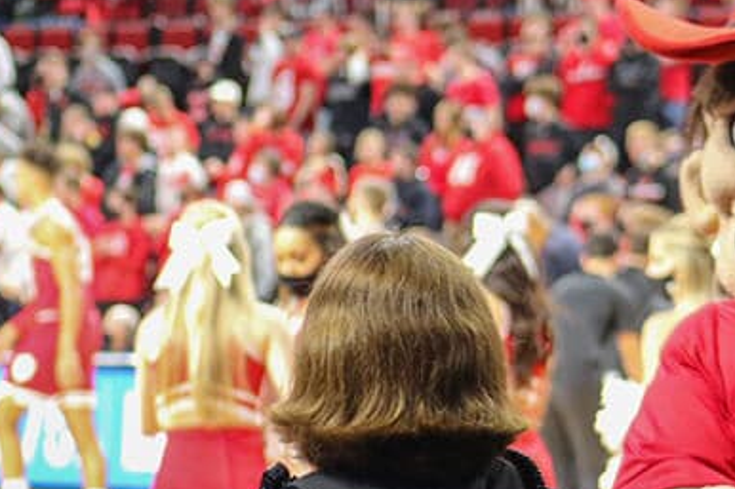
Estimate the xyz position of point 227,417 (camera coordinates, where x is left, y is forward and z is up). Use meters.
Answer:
(0.38, 5.83, -0.47)

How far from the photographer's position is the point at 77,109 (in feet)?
55.4

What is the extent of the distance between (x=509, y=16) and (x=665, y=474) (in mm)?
14998

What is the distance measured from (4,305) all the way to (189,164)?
1862 millimetres

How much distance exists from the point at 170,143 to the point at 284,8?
3.04 m

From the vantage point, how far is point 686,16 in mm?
16026

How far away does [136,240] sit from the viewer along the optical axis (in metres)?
14.6

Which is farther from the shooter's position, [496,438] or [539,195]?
[539,195]

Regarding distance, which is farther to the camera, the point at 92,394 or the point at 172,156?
the point at 172,156

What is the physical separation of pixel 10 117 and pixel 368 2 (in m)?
3.25

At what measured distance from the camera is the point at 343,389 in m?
2.59

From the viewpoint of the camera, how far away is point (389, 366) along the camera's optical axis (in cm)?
259

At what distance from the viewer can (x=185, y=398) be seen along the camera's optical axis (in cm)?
588

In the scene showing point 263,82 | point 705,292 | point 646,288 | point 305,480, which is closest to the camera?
point 305,480

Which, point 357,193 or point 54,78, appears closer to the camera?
point 357,193

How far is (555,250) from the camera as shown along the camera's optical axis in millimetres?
11414

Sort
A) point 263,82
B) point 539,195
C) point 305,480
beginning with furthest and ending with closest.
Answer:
1. point 263,82
2. point 539,195
3. point 305,480

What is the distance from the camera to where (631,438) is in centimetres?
307

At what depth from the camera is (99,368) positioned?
453 inches

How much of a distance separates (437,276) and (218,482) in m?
3.26

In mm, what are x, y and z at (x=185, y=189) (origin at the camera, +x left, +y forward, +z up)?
(1213, 14469, 367)

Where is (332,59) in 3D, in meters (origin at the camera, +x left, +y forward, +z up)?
(0.27, 16.70, 1.43)

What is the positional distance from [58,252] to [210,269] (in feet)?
11.6
